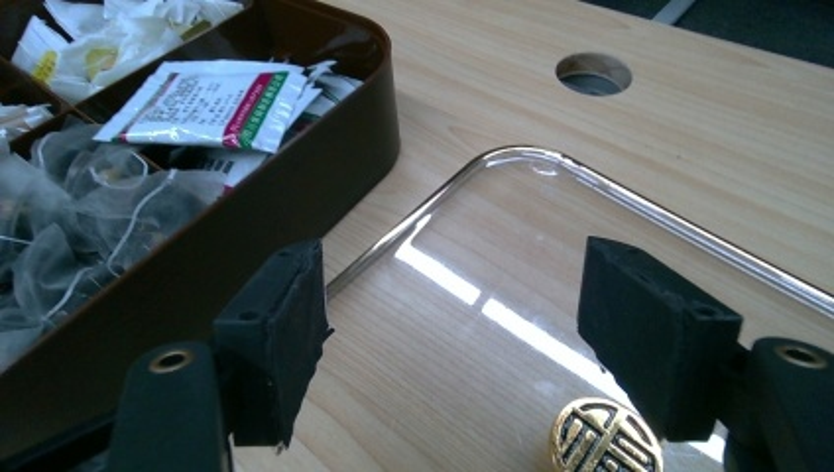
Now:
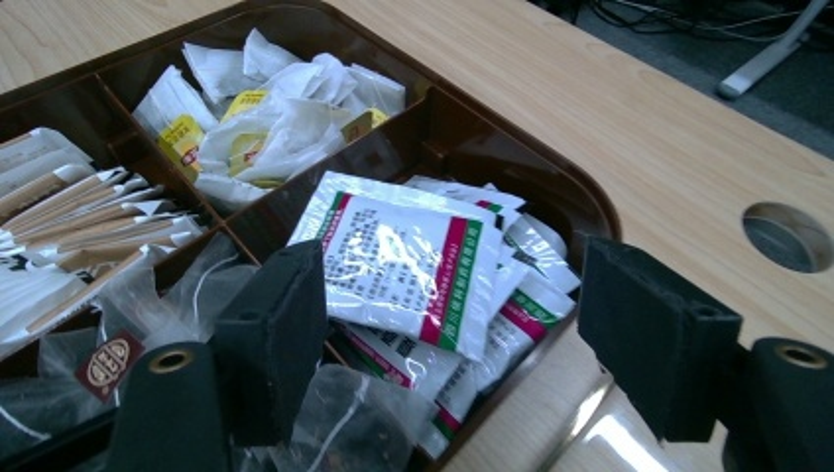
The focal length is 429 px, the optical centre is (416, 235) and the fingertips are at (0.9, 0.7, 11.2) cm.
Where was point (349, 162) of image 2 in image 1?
[188, 57]
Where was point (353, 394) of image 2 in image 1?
[159, 181]
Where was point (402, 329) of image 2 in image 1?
[208, 139]
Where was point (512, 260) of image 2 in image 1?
[309, 90]
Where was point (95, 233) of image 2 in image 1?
out of view
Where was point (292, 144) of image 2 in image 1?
[141, 55]
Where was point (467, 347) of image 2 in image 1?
[262, 144]
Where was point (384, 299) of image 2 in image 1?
[194, 122]
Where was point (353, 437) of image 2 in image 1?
[159, 207]
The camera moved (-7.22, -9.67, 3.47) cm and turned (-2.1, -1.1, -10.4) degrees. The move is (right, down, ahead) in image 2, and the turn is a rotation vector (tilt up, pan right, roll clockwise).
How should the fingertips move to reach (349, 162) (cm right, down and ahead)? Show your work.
Match in image 1: (188, 57)
Lens distortion: small
Without the rotation = (188, 57) rotated by (2.1, 1.1, 10.4) degrees = (232, 2)
Shift in y = 2 - 162 = -160 px
Pixels from centre = 2 - 235 = -233 px
Depth = (focal length * move down - pixels from centre * move ahead) / shift = (429 * (-9.67) - (-233) * 3.47) / (-160) = (-4148.43 - (-808.51)) / (-160) = -3339.92 / (-160) = 20.9 cm
Right of the camera = (x - centre x) * depth / focal length = (349 - 416) * 20.9 / 429 = -3.3 cm
Down from the camera = (y - centre y) * depth / focal length = (162 - 235) * 20.9 / 429 = -3.6 cm
Offset = (right, down, depth) - fingertips = (-3.3, -3.6, 20.9) - (0.9, 0.7, 11.2) = (-4.2, -4.3, 9.7) cm
If I closed now, would that point be between the fingertips? no
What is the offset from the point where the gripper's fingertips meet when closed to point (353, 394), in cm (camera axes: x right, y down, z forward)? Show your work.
Match in image 1: (159, 181)
Lens distortion: small
Without the rotation = (159, 181) rotated by (2.1, 1.1, 10.4) degrees = (183, 121)
Shift in y = 121 - 394 = -273 px
Pixels from centre = 121 - 235 = -114 px
Depth = (focal length * move down - pixels from centre * move ahead) / shift = (429 * (-9.67) - (-114) * 3.47) / (-273) = (-4148.43 - (-395.58)) / (-273) = -3752.85 / (-273) = 13.7 cm
Right of the camera = (x - centre x) * depth / focal length = (353 - 416) * 13.7 / 429 = -2.0 cm
Down from the camera = (y - centre y) * depth / focal length = (394 - 235) * 13.7 / 429 = 5.1 cm
Offset = (right, down, depth) - fingertips = (-2.0, 5.1, 13.7) - (0.9, 0.7, 11.2) = (-2.9, 4.4, 2.5) cm
If I closed now, would that point be between the fingertips? no
